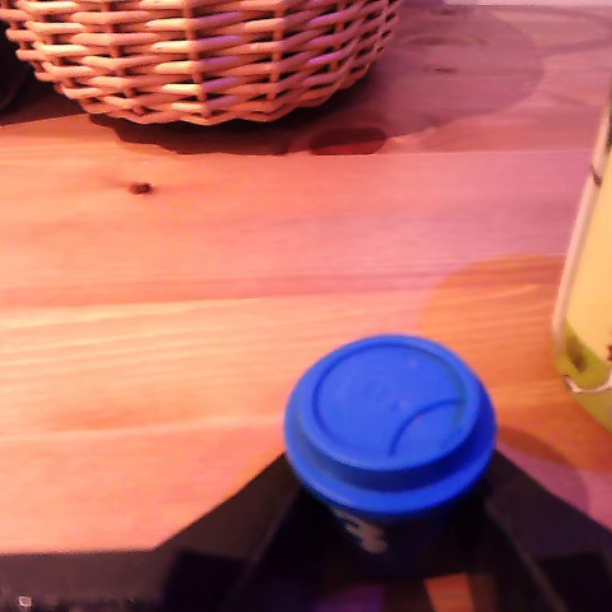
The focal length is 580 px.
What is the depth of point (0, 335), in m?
0.164
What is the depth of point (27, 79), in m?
0.286
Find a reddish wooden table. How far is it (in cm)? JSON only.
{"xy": [143, 319], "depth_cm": 17.1}
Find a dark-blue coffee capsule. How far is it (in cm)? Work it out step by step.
Location: (388, 415)
Edge pixels: (323, 502), (463, 362)
Size in the image = √((463 - 323)² + (502 - 362)²) = 198 px
Actual size ≈ 3.1 cm
Distance = focal length × actual size / size in the image = 580 × 3.1 / 198 = 9.1 cm
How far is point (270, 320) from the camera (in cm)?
17.1
